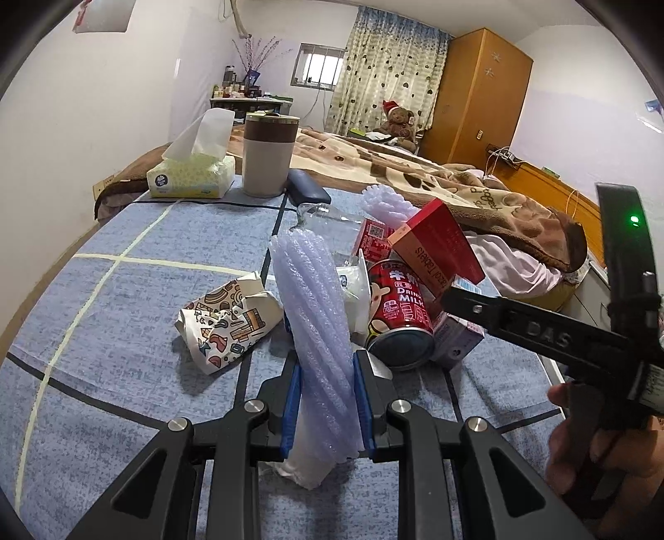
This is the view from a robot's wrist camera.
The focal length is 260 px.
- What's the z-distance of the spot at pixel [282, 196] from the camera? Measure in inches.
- roughly 15.4 inches
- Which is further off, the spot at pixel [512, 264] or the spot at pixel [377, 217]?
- the spot at pixel [512, 264]
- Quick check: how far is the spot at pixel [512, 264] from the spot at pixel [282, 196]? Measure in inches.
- roughly 26.7 inches
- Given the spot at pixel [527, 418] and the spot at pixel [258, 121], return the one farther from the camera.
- the spot at pixel [258, 121]
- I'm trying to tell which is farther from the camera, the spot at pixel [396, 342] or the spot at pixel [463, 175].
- the spot at pixel [463, 175]
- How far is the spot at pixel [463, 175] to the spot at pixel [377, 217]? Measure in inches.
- roughly 43.5 inches
